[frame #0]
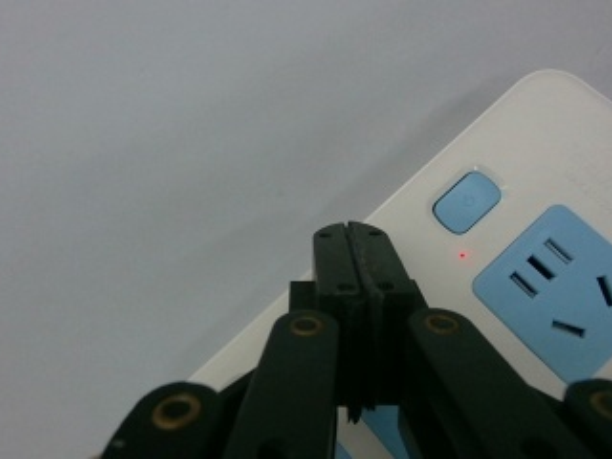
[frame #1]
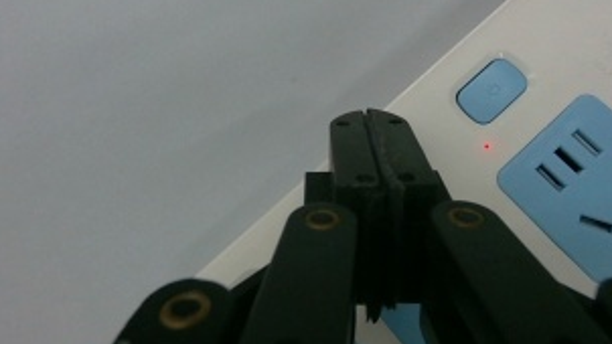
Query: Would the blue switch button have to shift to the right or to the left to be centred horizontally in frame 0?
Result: left
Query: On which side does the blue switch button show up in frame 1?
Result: right
